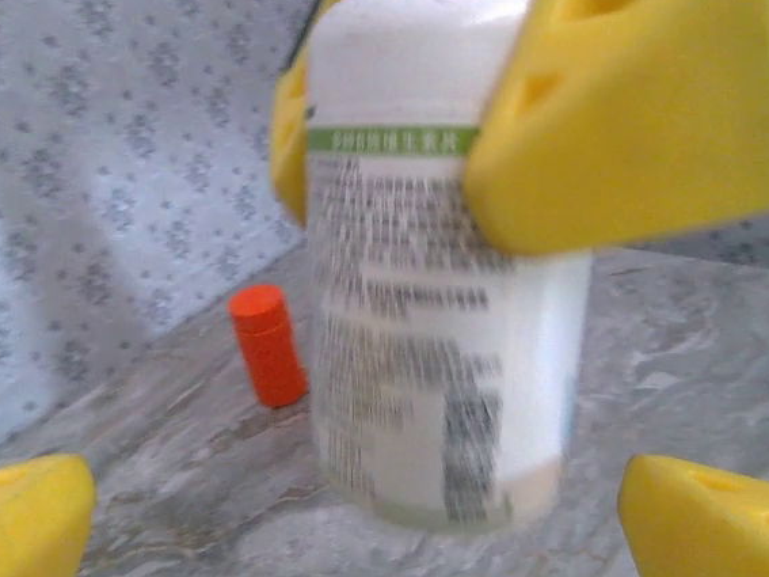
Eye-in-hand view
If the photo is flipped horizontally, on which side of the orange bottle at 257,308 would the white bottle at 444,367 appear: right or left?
Left.
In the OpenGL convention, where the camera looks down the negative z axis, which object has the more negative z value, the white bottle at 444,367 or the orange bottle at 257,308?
The orange bottle.
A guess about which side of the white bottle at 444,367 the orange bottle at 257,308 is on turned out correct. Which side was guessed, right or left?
Left.
